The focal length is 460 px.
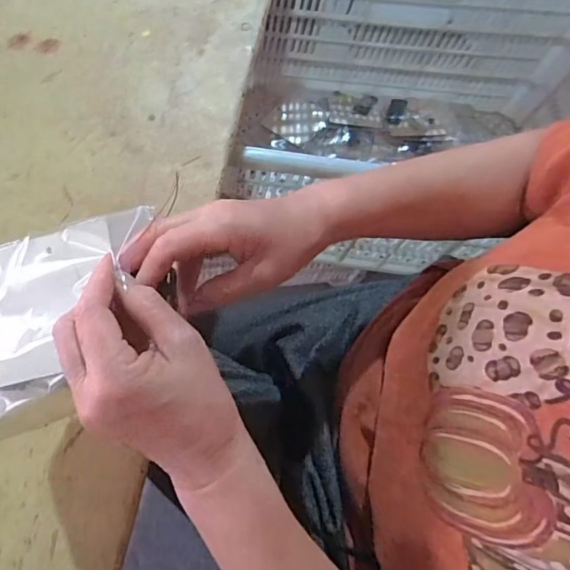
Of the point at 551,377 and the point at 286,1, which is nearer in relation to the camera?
the point at 551,377

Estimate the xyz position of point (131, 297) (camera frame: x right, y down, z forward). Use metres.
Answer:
(-0.090, 0.006, 0.262)

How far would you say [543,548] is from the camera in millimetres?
260

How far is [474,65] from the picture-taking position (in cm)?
88.8

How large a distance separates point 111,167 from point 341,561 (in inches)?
13.84

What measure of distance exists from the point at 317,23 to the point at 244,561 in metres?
0.82

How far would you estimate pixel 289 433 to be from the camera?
18.24 inches

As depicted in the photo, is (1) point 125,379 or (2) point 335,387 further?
(2) point 335,387

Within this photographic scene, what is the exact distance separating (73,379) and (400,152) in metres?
0.81

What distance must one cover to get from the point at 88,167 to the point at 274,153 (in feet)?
0.73

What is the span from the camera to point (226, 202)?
30.9 cm

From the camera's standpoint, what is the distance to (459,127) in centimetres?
96.2

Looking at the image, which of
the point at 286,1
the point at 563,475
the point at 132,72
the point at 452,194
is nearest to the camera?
the point at 563,475

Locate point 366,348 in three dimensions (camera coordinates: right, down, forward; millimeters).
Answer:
(69, 54, 475)

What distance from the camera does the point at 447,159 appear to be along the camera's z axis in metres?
0.39

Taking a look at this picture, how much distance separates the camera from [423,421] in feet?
1.16

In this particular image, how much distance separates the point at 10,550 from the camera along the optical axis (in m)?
0.28

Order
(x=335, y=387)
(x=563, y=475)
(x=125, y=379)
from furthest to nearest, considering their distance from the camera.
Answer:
(x=335, y=387) > (x=563, y=475) > (x=125, y=379)

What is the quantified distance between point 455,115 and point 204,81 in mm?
700

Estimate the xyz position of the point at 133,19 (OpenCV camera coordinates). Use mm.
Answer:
(-162, -287, 440)

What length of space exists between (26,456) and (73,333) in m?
0.11

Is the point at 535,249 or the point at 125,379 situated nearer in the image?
the point at 125,379

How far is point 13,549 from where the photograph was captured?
284 mm
